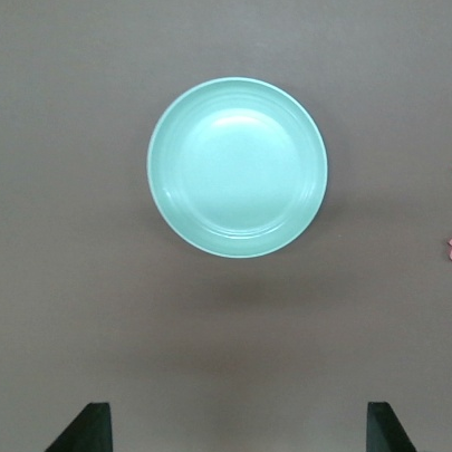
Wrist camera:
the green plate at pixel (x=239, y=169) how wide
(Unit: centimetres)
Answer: 19.7 centimetres
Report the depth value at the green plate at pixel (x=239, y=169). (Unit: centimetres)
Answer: 49.6 centimetres
